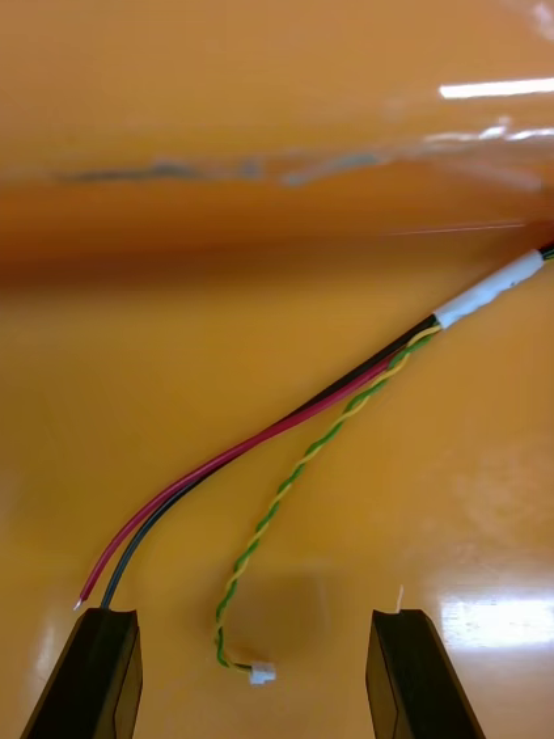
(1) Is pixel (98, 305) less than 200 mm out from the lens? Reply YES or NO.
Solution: YES
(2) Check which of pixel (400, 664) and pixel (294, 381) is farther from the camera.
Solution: Pixel (294, 381), by depth.
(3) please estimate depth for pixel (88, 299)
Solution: Close to 108 mm.
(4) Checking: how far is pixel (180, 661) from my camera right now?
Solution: The depth is 127 mm.
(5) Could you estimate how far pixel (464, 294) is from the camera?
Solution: 112 mm, roughly.
